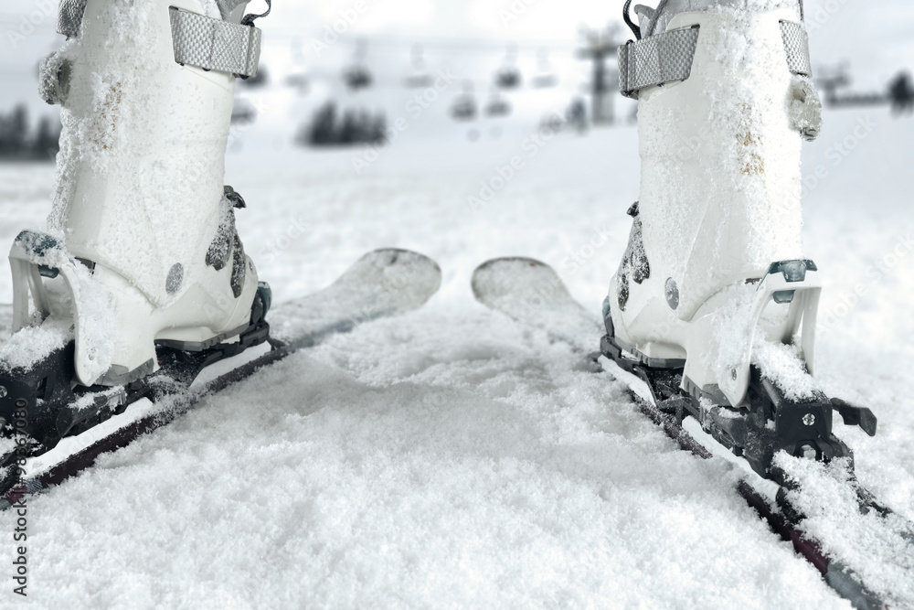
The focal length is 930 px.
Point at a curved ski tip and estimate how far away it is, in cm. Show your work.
Location: (515, 281)
Edges: (472, 281), (564, 283)
Apparent size = sqrt((564 - 472)**2 + (283 - 281)**2) = 92 px
True size ~ 11.4 cm
Depth = focal length * true size / apparent size = 930 * 11.4 / 92 = 115.2 cm
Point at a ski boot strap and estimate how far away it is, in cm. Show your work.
Location: (681, 56)
Edges: (619, 65), (807, 43)
Apparent size = sqrt((807 - 619)**2 + (65 - 43)**2) = 189 px
True size ~ 14.1 cm
Depth = focal length * true size / apparent size = 930 * 14.1 / 189 = 69.4 cm
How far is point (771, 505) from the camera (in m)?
0.609
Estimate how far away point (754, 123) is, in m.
0.657
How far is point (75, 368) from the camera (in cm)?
64.5
